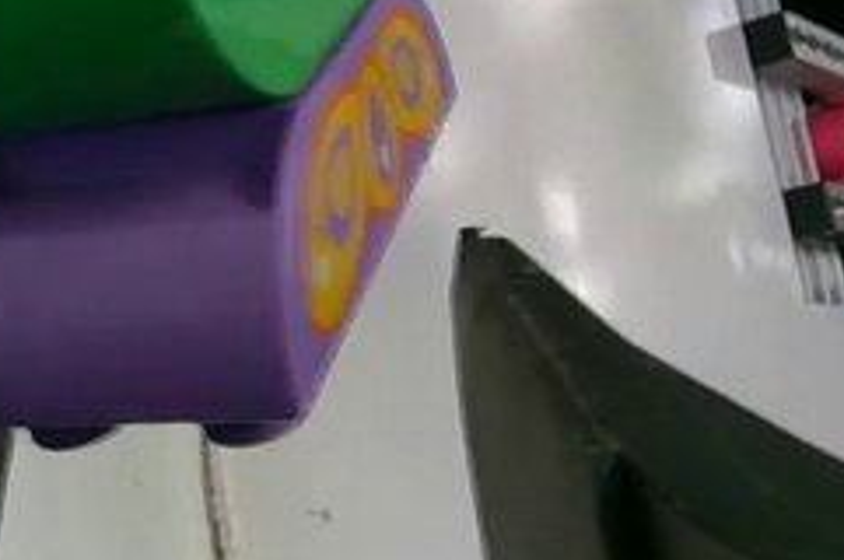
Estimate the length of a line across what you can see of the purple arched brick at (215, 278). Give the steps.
Physical size ~ 2.6 cm
Opposite edges: (155, 124), (276, 434)
Size in pixels = sqrt((276 - 155)**2 + (434 - 124)**2) = 333 px
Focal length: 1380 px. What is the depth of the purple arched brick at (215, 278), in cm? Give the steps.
Depth = focal length * physical size / size in pixels = 1380 * 2.6 / 333 = 10.8 cm
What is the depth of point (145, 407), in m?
0.107
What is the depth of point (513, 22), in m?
0.603
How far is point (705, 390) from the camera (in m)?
0.099
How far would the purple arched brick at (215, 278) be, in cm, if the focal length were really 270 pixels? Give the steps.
Depth = focal length * physical size / size in pixels = 270 * 2.6 / 333 = 2.1 cm
